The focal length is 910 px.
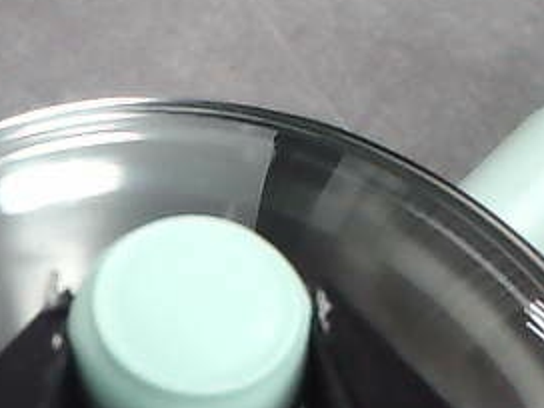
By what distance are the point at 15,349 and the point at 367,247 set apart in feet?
0.346

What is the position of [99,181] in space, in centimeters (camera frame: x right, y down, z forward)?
(-3.6, -0.5, 18.5)

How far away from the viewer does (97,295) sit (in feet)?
0.348

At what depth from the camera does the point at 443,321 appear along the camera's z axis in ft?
0.616

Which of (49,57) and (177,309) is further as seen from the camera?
(49,57)

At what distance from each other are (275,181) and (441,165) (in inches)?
8.57

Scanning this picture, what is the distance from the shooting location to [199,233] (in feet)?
0.382

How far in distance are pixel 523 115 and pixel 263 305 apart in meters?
0.344

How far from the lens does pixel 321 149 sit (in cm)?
19.4

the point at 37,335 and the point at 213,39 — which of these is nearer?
the point at 37,335

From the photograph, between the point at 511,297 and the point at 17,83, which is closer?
the point at 511,297

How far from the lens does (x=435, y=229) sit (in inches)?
7.49

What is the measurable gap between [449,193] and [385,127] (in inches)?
8.81

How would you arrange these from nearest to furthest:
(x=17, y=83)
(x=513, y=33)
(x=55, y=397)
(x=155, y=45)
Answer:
(x=55, y=397)
(x=17, y=83)
(x=155, y=45)
(x=513, y=33)

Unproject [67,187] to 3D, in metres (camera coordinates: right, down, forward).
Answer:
(-0.042, -0.003, 0.183)

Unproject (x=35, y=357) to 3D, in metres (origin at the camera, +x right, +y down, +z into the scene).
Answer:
(-0.026, 0.017, 0.099)

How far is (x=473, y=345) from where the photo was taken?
7.29 inches

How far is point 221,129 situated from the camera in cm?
19.0

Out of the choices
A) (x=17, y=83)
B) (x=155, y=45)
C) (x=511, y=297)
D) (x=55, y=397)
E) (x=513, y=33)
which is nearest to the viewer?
(x=55, y=397)

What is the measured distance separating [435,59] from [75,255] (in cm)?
29.7

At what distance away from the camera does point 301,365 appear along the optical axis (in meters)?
0.105

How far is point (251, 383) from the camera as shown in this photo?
102 millimetres

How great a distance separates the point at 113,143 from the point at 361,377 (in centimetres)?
10.2
